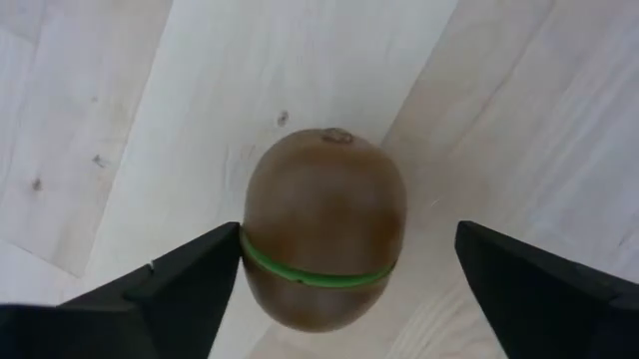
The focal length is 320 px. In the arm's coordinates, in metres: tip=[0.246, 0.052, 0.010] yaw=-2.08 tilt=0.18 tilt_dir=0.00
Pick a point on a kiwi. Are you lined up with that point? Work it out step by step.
Kiwi: pixel (324, 226)
Spot straight below the gripper: (351, 239)
Error right in the image: about -0.008 m
Error up in the image: about 0.012 m
Image right, in the arm's axes = (cos(yaw), sin(yaw)) = (cos(-2.08), sin(-2.08)) = (-0.487, -0.873)
Image up, in the arm's axes = (-sin(yaw), cos(yaw)) = (0.873, -0.487)
Move = error right * image right + error up * image up = -0.008 * (-0.487, -0.873) + 0.012 * (0.873, -0.487) = (0.014, 0.001) m
Target = tip + move = (0.246, 0.052) + (0.014, 0.001) = (0.260, 0.053) m
Length of the move = sqrt(0.014^2 + 0.001^2) = 0.014 m
Lined up (within 0.02 m)? 0.014 < 0.02, so yes
